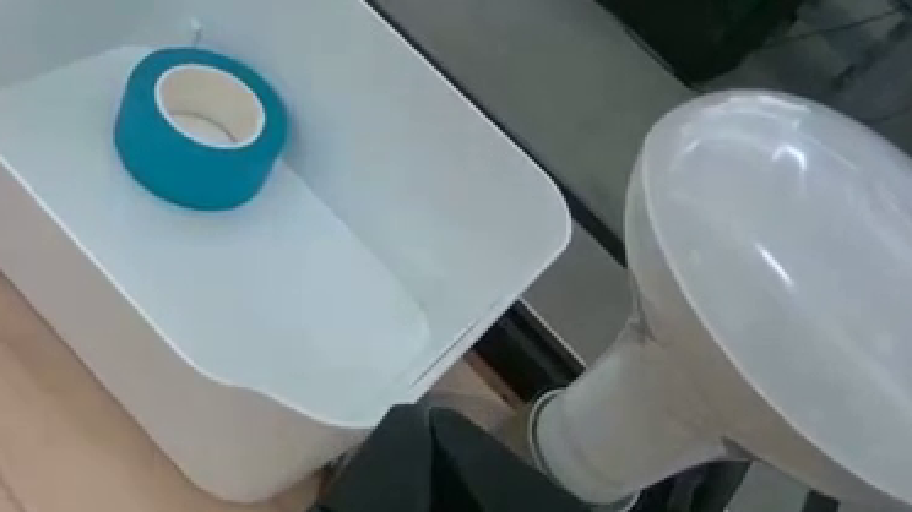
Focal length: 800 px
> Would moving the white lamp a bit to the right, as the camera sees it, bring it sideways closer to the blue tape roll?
No
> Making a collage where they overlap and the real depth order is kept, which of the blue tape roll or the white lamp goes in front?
The white lamp
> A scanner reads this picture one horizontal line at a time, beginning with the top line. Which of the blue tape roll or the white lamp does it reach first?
The blue tape roll
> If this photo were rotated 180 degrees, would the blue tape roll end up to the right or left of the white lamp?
Right
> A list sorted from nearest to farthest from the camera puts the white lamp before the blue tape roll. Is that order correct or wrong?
Correct
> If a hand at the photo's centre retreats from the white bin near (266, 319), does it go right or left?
Right
